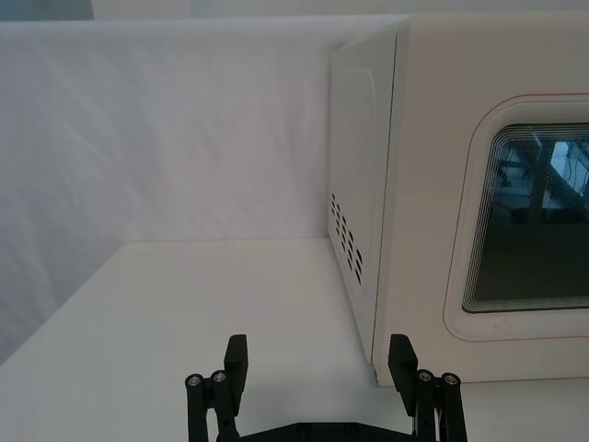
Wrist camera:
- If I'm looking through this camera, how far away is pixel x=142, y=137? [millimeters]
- 477 mm
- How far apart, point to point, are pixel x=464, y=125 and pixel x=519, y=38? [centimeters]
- 4.5 cm
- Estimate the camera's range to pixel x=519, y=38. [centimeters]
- 16.9 cm
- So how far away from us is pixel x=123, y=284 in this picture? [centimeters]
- 42.5 cm
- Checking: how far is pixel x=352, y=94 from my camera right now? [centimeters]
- 31.1 cm
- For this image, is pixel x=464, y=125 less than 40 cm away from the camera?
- yep
